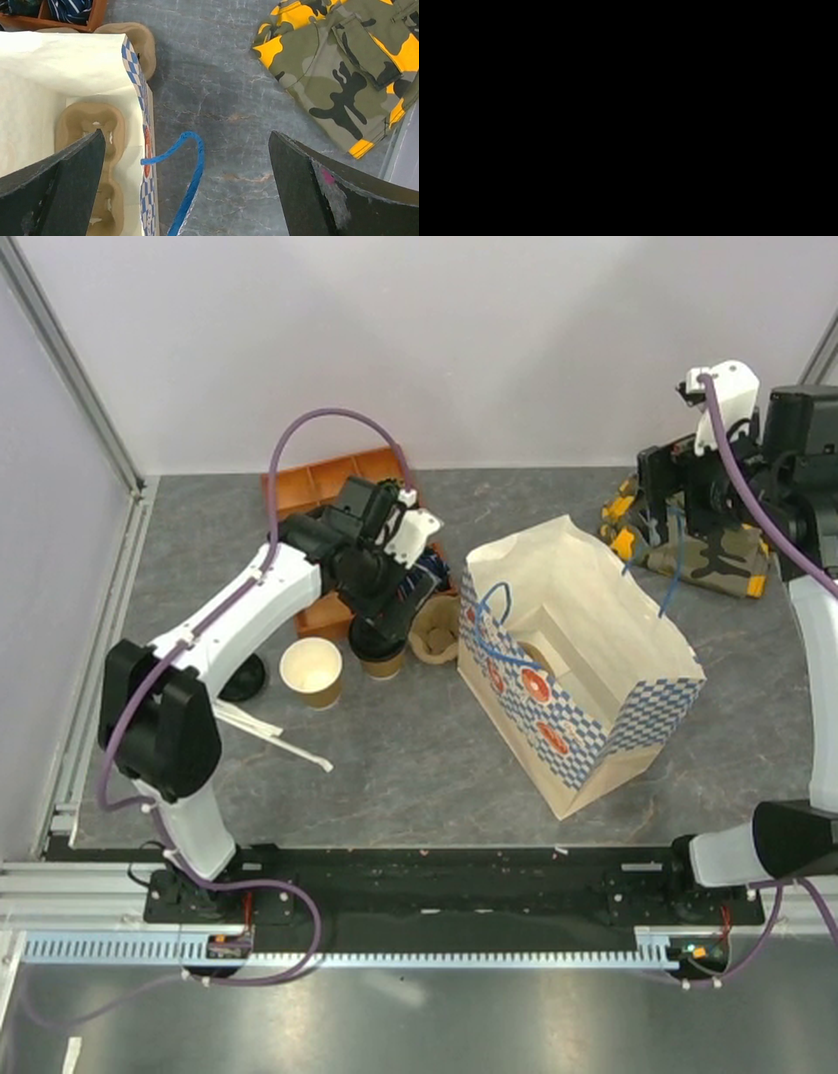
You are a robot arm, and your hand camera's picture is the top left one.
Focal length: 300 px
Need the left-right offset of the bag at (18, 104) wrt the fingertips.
208 mm to the left
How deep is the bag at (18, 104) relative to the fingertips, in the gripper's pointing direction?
Roughly 147 mm
